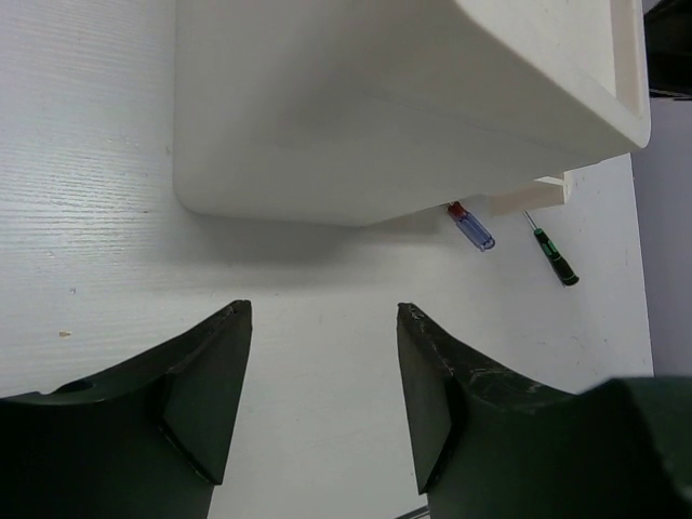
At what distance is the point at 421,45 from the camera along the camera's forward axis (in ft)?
0.389

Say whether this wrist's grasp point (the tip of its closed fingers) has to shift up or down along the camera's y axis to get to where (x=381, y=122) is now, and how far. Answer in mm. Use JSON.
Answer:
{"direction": "up", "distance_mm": 74}

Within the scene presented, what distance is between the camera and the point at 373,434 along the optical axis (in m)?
0.411

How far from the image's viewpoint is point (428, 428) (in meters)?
0.097

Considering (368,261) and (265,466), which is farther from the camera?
(368,261)

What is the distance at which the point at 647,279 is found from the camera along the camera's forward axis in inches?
30.31

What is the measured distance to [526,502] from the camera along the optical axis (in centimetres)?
5.4

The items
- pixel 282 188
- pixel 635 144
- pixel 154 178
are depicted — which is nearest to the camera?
pixel 635 144

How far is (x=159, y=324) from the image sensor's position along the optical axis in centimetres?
31.9

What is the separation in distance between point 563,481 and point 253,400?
333mm

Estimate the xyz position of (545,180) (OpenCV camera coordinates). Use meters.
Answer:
(0.167, -0.067, 0.338)

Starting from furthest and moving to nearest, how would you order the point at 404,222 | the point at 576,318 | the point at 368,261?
the point at 576,318 → the point at 404,222 → the point at 368,261

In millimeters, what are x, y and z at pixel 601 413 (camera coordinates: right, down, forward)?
(24, 14, 38)

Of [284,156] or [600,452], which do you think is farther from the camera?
[284,156]

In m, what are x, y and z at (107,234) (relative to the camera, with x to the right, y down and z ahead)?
(-0.167, -0.021, 0.306)

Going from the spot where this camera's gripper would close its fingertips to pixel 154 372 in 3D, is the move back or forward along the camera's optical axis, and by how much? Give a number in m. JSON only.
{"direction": "back", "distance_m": 0.065}

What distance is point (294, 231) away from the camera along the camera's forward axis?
0.385 m

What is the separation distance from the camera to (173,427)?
8.2 cm

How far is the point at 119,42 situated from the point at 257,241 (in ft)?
0.606

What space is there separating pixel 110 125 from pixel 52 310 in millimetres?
139

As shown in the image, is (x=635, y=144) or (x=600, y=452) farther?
(x=635, y=144)

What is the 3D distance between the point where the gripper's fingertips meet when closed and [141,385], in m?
0.080

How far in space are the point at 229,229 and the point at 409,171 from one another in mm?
177

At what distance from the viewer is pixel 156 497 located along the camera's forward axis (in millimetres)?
78

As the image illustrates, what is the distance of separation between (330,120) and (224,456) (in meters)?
0.128

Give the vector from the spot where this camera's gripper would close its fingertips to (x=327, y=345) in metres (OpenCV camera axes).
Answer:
(-0.005, 0.059, 0.243)

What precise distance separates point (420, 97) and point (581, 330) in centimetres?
59.1
